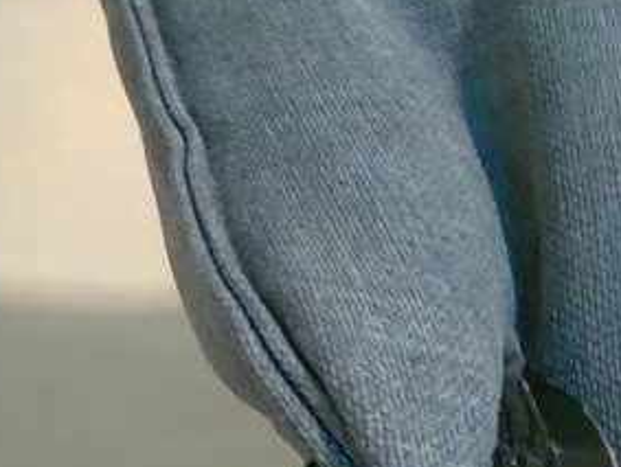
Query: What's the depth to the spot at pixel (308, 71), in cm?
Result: 10.8cm
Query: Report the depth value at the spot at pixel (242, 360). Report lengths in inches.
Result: 3.3in
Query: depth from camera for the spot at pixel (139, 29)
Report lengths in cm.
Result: 11.9cm
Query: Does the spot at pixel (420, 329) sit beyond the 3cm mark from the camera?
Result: yep
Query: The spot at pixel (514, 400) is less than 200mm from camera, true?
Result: yep
